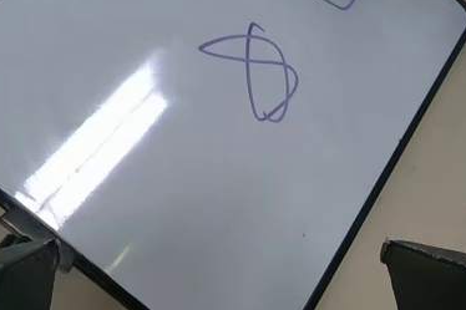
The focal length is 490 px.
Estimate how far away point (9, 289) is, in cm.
7.6
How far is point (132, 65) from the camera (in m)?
0.212
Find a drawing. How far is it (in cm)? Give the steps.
Pixel: (278, 112)
Edges: (228, 35), (287, 107)
Apparent span = √((287 − 228)² + (107 − 35)²) = 93 px
Real span ≈ 4.5 cm
Depth = focal length × real span / apparent span = 490 × 4.5 / 93 = 23.7 cm
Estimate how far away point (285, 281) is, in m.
0.211
